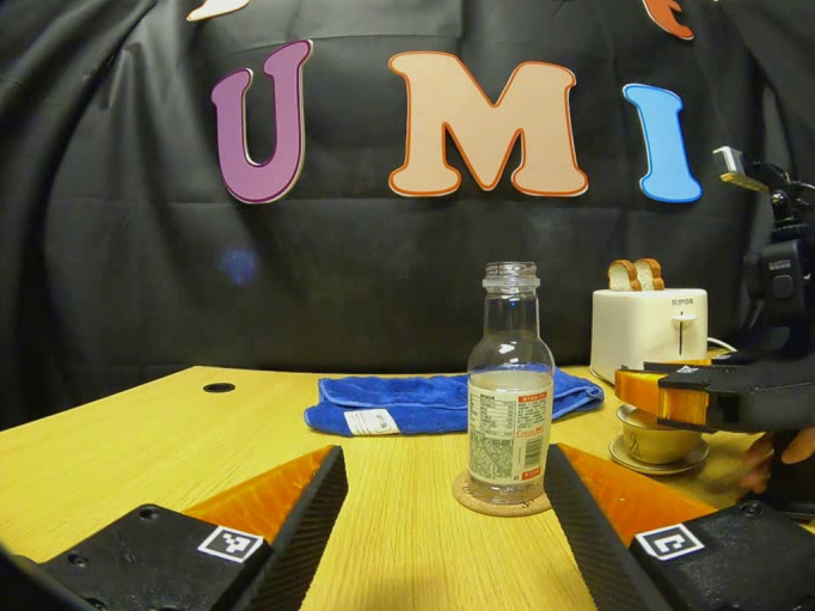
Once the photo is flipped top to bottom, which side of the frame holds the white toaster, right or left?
right
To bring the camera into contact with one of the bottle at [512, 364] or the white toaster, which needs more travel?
the white toaster
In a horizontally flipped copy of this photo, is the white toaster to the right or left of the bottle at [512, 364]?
left
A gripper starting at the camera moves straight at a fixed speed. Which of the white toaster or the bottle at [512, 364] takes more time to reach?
the white toaster
